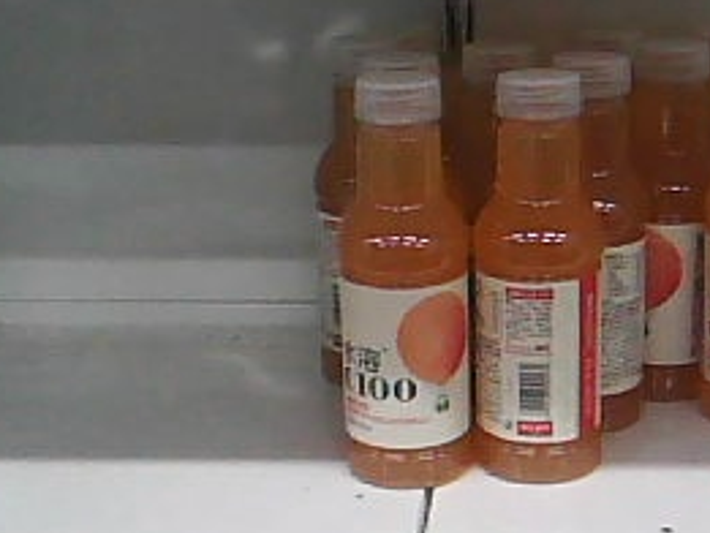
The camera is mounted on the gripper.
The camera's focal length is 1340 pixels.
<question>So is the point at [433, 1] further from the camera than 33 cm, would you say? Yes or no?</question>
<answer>Yes.</answer>
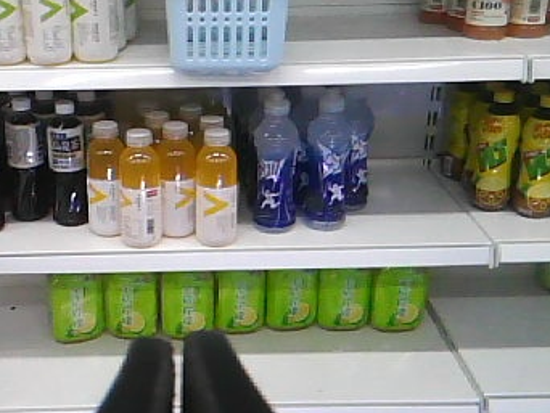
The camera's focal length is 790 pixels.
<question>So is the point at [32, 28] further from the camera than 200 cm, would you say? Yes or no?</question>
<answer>No.</answer>
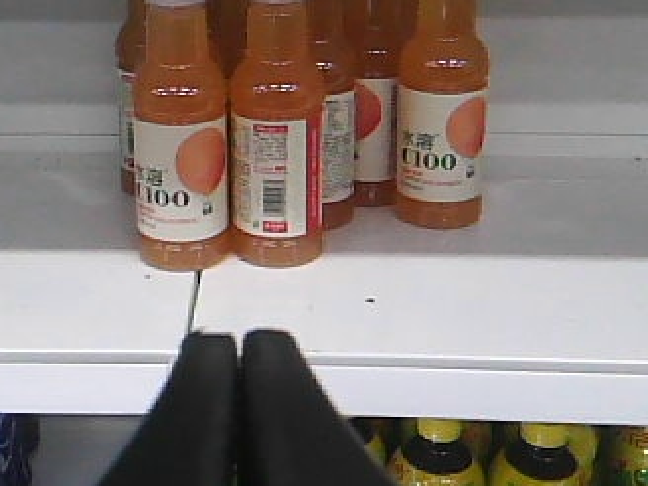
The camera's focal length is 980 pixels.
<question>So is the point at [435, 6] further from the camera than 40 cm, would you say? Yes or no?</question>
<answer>Yes.</answer>
